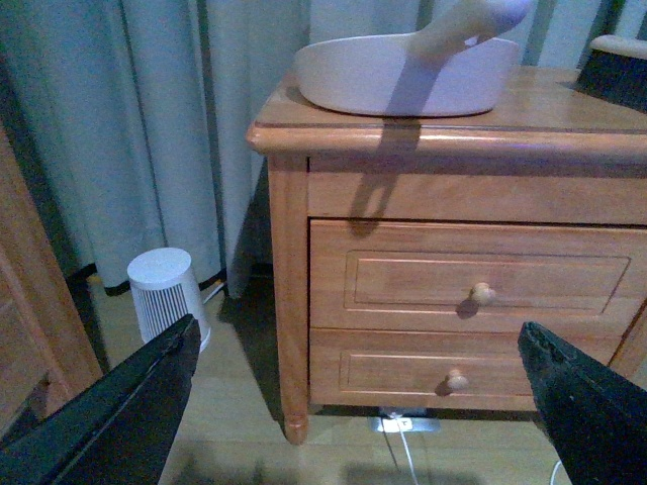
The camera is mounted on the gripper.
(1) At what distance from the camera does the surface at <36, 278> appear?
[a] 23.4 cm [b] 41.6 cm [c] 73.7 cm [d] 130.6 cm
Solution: b
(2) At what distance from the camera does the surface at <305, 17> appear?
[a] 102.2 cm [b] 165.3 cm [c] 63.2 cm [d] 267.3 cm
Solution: c
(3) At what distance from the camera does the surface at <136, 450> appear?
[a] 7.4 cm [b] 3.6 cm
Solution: a
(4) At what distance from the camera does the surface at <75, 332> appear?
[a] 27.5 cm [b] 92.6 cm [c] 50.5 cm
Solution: c
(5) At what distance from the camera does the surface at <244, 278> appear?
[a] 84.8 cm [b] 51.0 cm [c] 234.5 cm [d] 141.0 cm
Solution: a
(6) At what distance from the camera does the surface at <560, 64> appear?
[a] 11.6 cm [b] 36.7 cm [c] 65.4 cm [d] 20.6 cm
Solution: c
